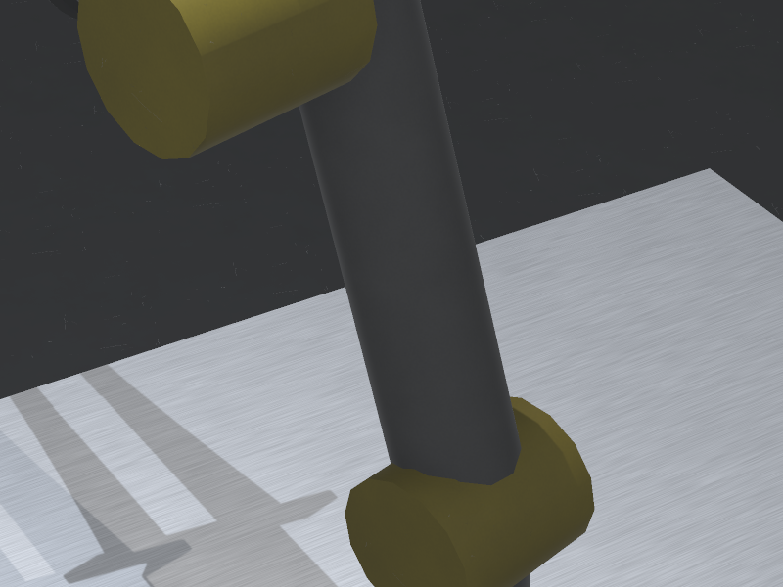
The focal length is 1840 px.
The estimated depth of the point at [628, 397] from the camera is 98 cm.
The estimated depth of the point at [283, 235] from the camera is 226 cm.
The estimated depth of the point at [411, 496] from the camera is 64 cm.
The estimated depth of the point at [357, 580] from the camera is 86 cm.
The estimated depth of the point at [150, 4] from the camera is 53 cm.
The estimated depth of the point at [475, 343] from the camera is 64 cm.
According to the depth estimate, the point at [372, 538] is 67 cm from the camera.
